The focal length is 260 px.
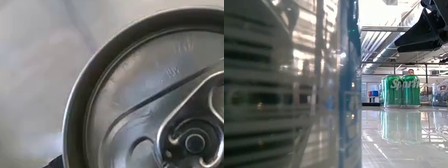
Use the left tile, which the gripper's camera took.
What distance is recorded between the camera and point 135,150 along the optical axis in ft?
0.230

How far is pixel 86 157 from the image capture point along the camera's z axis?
0.258 ft

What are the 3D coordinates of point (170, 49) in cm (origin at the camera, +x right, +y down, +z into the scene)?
(1.7, -1.0, 7.5)

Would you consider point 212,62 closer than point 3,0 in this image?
Yes

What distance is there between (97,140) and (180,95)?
0.087 feet

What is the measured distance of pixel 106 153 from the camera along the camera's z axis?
7.4 centimetres

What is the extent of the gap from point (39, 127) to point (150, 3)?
0.688ft

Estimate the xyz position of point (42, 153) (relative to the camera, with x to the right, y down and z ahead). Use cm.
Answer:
(-8.0, 8.3, 33.2)

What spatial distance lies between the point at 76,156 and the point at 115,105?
0.057 ft

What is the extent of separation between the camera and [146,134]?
0.070 metres

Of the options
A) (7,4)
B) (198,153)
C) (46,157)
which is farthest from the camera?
(7,4)

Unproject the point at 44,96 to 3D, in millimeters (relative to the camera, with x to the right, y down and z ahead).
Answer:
(-80, 16, 348)

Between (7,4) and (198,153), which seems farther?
(7,4)

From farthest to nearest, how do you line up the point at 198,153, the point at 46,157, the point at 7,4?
the point at 7,4 > the point at 46,157 > the point at 198,153

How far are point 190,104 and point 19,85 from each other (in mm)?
320

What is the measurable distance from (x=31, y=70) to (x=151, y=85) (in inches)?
12.00

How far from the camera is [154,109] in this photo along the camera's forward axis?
71mm

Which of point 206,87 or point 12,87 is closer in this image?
point 206,87

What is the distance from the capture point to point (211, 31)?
0.074 metres

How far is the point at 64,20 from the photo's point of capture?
0.367 m

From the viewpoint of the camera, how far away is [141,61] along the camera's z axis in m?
0.077

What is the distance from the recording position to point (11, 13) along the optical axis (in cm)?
38.1

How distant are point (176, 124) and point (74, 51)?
0.980 feet
